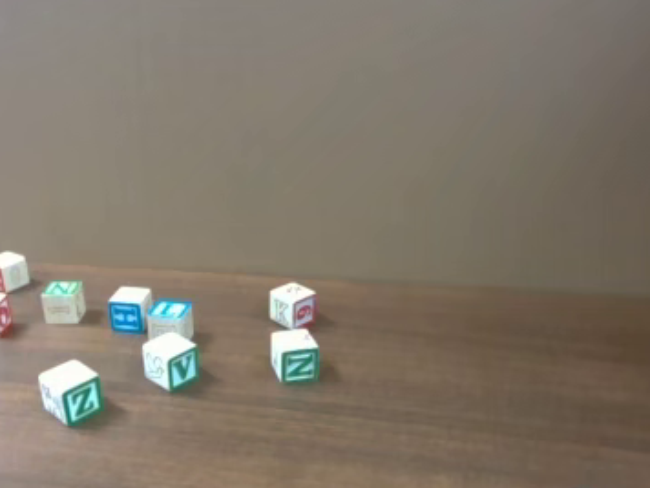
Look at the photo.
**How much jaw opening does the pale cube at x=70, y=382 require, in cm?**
Something like 4.2 centimetres.

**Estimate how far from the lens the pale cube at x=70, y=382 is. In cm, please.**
About 40.5 centimetres from the camera.

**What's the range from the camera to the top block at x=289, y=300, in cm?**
The camera is 52.6 centimetres from the top block at x=289, y=300.

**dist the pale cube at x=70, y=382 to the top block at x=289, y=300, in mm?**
Best guess: 203 millimetres.

